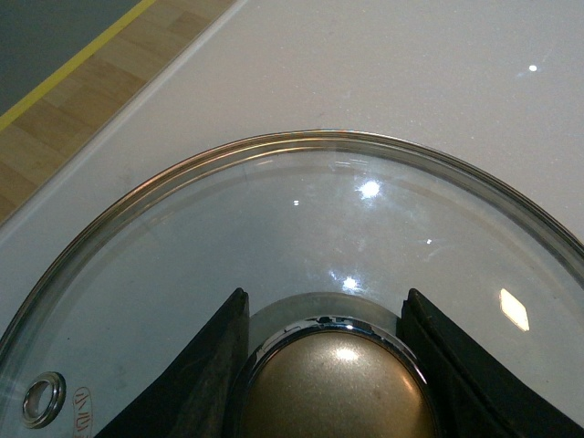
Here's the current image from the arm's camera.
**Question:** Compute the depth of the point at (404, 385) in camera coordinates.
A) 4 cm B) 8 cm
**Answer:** B

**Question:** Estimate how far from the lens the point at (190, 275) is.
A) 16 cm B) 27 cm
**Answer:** A

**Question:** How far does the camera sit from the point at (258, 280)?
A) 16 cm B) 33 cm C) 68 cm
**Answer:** A

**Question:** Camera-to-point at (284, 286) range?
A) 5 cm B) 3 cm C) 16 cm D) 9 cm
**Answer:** C

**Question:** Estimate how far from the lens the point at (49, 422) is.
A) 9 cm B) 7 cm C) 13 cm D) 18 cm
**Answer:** C

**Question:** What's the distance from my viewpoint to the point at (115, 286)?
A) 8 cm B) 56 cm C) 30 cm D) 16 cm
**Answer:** D

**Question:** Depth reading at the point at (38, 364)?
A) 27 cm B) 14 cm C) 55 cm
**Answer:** B

